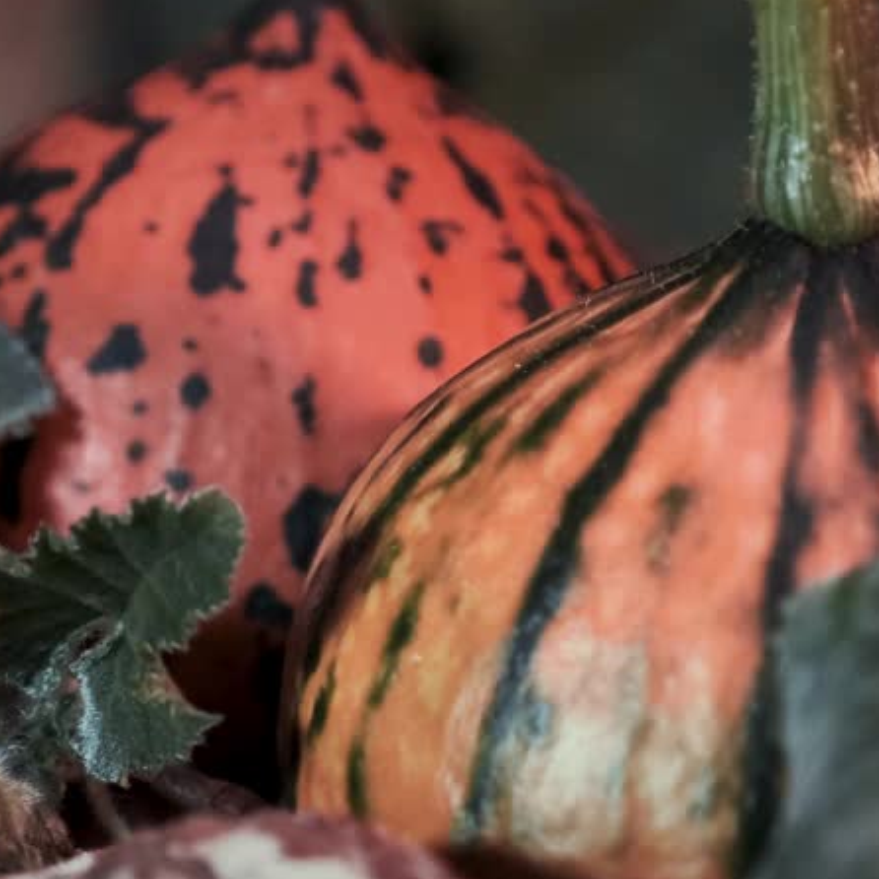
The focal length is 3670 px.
Give me the difference in range between the orange pumpkin with black spots seen at (245, 280) and the pumpkin seen at (716, 493), the first being farther. Reply in plain English. -> 11.1 cm, approximately.
Give me the difference in range between point (403, 136) and the black stripe on pumpkin seen at (785, 556), the first being farther. Reply in plain English. -> 13.6 cm, approximately.
Give me the difference in range between point (377, 142) and the dried pumpkin stem seen at (826, 83), the first being farther. Reply in plain English. -> 11.9 cm, approximately.
